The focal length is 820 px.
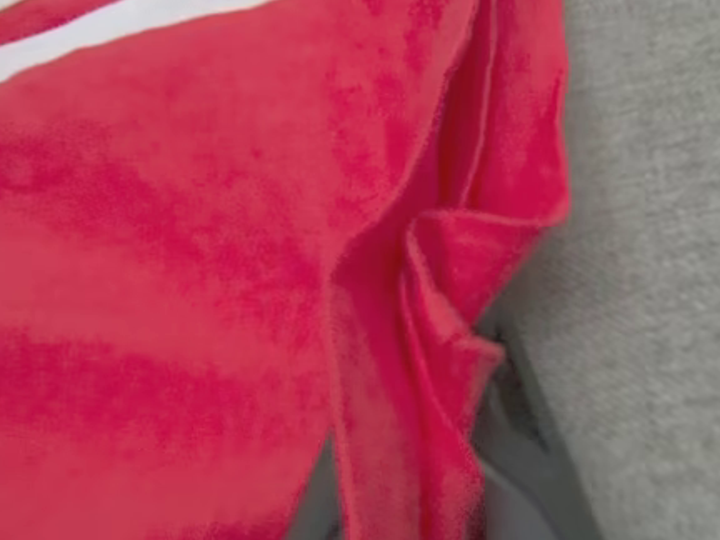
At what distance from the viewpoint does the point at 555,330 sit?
93 mm

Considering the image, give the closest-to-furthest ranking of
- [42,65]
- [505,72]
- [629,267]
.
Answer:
[629,267] → [505,72] → [42,65]

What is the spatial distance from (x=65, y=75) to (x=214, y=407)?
8.0cm

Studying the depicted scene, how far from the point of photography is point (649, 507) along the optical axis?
78 millimetres

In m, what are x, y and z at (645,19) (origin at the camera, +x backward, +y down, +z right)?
(-0.117, -0.037, 0.042)

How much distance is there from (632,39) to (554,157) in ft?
0.086

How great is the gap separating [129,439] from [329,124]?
0.176ft

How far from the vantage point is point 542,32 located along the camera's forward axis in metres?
0.119

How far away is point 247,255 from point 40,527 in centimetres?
4.2

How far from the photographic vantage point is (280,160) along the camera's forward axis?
0.410ft

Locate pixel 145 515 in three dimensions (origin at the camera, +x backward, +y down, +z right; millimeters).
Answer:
(-98, 28, -25)

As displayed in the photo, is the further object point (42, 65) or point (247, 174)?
point (42, 65)

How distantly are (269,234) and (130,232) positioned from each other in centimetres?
2.4

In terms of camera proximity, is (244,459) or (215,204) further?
(215,204)

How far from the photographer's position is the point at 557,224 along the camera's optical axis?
0.321 feet

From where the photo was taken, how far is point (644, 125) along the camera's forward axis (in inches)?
4.13

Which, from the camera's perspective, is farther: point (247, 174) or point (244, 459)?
point (247, 174)

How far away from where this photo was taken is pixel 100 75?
15.1cm

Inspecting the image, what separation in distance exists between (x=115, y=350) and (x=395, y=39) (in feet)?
0.213

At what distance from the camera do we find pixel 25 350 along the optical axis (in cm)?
11.8

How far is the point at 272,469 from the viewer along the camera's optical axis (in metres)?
0.095

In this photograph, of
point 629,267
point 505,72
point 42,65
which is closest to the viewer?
point 629,267

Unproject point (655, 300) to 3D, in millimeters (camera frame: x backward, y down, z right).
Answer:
(-90, 3, 33)
